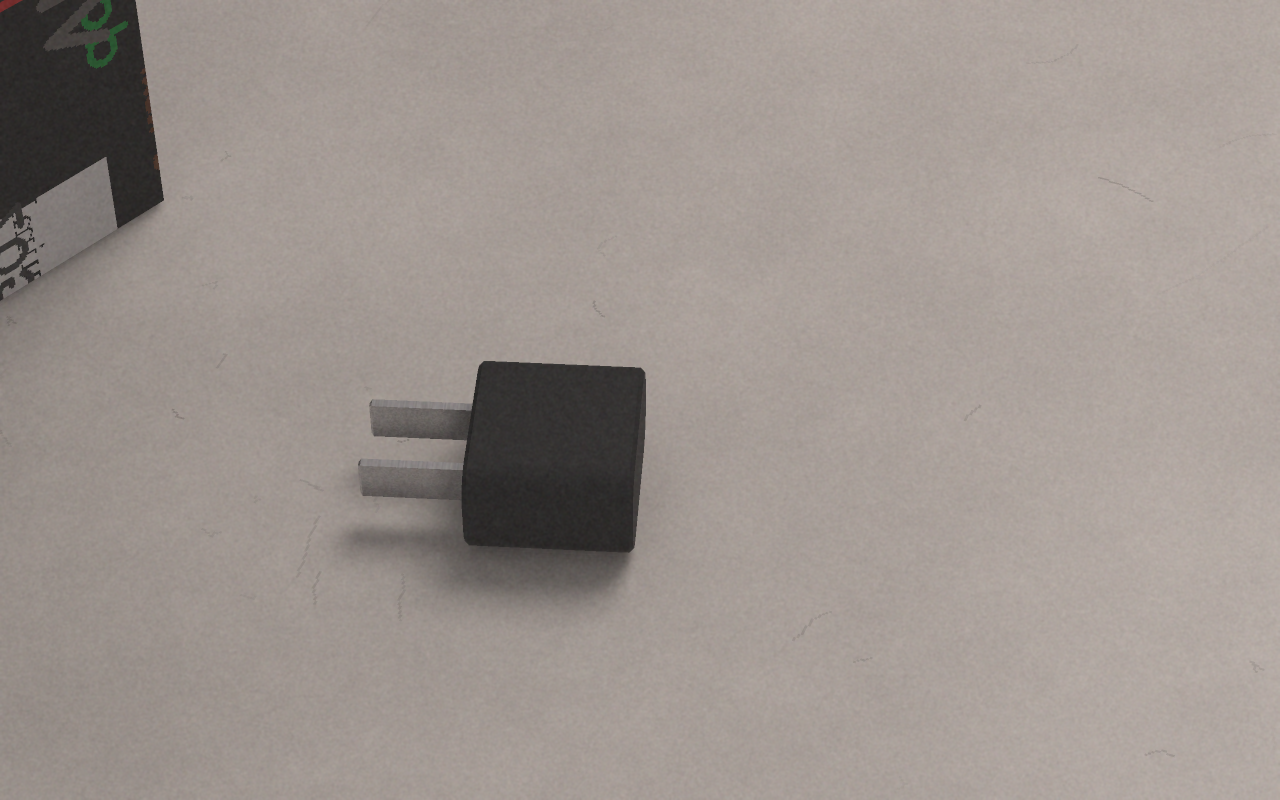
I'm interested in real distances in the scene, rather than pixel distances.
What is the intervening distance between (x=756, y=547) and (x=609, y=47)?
0.124 meters

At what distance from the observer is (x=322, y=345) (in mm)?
490

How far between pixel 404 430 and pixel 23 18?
0.281 ft

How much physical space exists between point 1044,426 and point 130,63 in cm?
15.5

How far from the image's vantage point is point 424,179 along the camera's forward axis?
1.705ft

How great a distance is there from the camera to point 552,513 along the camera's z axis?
0.447 meters

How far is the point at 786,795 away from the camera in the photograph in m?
0.423

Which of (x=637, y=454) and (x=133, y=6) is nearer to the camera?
(x=637, y=454)

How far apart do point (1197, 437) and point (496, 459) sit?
0.109 metres

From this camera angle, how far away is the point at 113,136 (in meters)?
0.498

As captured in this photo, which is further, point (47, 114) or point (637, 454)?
point (47, 114)

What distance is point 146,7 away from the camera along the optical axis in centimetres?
55.5

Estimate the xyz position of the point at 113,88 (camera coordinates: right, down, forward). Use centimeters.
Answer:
(-8.4, -5.0, 49.3)

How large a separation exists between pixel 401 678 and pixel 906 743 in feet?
0.236

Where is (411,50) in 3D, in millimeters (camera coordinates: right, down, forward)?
(-40, -62, 546)

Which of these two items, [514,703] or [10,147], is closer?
[514,703]

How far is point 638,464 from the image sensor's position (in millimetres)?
457

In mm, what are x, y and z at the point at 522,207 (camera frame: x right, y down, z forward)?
(-20, -32, 514)

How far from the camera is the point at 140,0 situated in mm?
557

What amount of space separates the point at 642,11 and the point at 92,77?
11.1 centimetres

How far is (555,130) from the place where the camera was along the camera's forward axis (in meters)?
0.529
